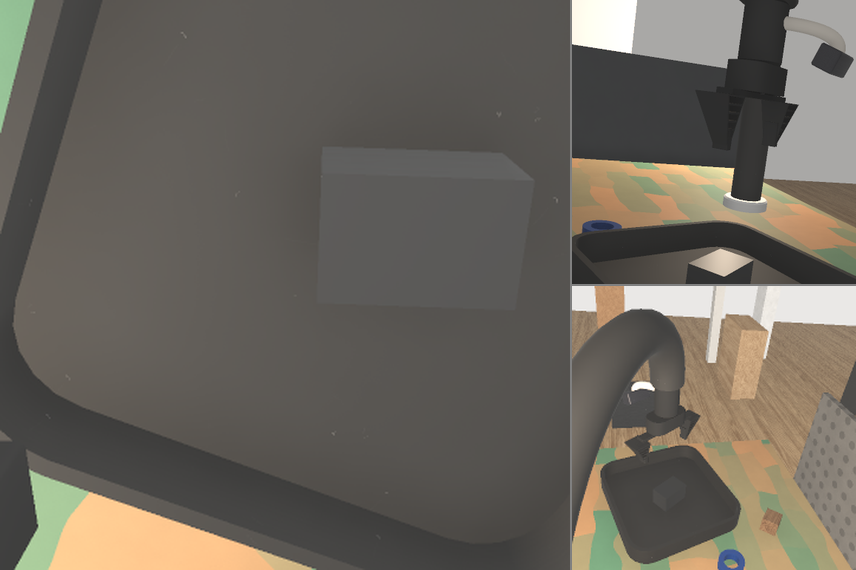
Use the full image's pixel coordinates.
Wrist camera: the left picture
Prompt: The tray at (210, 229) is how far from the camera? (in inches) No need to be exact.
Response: That's 10 inches.

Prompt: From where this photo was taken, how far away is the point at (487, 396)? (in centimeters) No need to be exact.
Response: Around 28 centimeters.

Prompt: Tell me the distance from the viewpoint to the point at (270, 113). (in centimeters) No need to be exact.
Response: Approximately 25 centimeters.

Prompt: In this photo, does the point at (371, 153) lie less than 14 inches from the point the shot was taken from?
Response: Yep

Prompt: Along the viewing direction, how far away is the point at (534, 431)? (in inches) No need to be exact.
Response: Approximately 11 inches.

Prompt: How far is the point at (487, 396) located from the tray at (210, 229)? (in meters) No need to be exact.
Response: The distance is about 0.13 meters.

